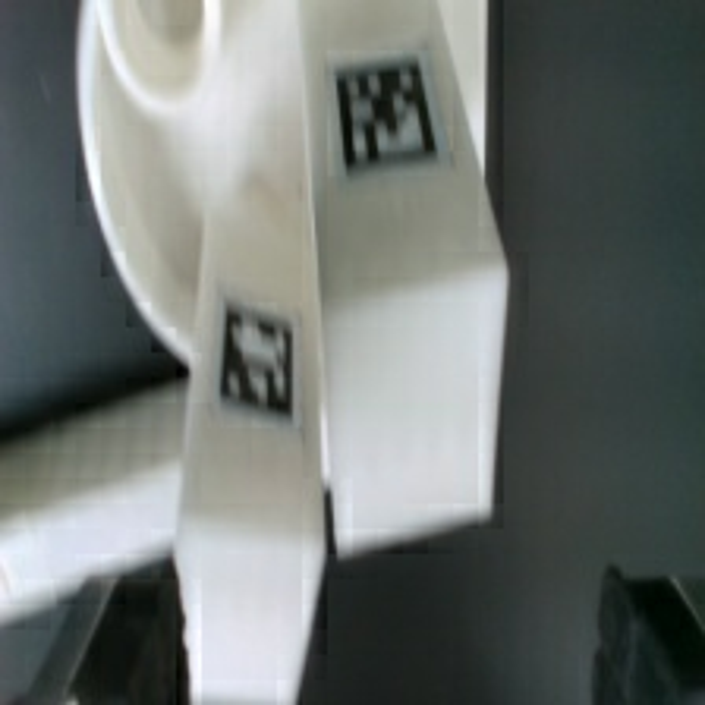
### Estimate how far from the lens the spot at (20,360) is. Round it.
It's about 0.19 metres away.

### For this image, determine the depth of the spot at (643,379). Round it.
That's 0.25 metres.

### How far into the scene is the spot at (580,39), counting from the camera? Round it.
Roughly 0.19 metres.

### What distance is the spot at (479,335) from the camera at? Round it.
Approximately 0.10 metres.

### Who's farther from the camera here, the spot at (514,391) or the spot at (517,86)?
The spot at (514,391) is farther.

